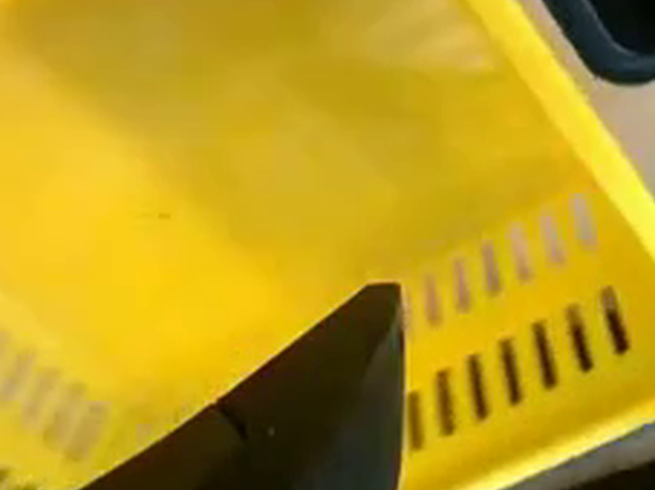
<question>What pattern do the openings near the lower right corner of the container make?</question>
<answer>They are narrow slots lined up side by side in two rows.</answer>
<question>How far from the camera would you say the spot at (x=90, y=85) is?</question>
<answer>18.1 centimeters</answer>
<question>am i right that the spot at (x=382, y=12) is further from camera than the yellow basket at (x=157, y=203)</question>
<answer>no</answer>
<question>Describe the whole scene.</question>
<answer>A yellow plastic basket with slotted sides fills most of the view, and it looks empty. A dark, pointed gripper part reaches in from the bottom edge. A bit of a pale surface and the rounded corner of a dark object show at the upper right.</answer>
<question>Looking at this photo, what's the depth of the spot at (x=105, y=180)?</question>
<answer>19.5 centimeters</answer>
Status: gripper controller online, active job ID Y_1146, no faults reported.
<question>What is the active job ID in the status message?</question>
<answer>Y_1146</answer>
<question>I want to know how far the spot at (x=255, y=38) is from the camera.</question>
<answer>17.2 centimeters</answer>
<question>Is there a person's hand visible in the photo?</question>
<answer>No, there is no hand in view.</answer>
